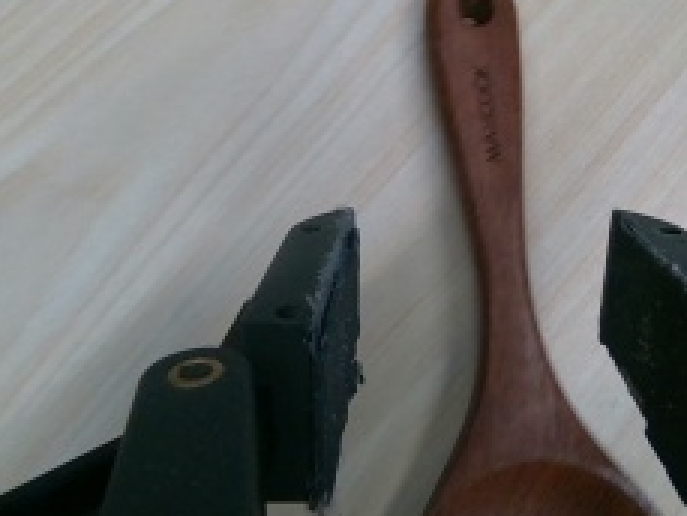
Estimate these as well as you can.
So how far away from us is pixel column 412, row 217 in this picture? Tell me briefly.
I'd estimate 16.1cm.
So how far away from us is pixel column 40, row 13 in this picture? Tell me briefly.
I'd estimate 17.4cm.
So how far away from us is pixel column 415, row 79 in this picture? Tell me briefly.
I'd estimate 16.6cm.
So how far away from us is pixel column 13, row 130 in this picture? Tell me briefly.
I'd estimate 16.9cm.
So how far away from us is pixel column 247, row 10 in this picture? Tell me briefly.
I'd estimate 17.2cm.
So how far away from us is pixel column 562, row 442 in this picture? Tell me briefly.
I'd estimate 13.8cm.
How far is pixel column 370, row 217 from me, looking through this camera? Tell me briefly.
Depth: 16.2cm.
